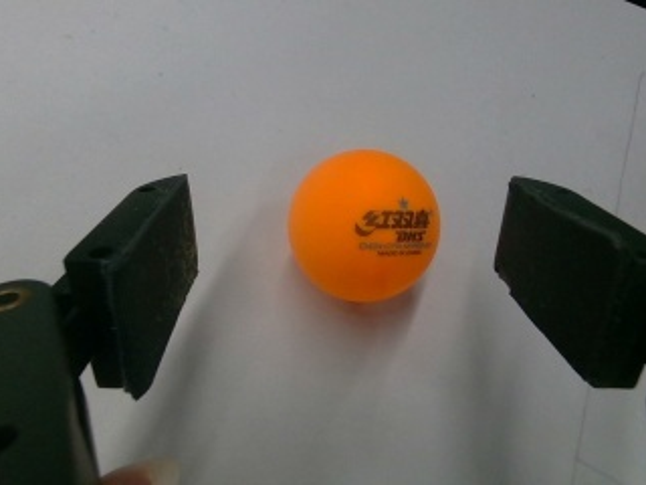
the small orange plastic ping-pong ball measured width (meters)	0.036
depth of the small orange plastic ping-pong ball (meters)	0.098
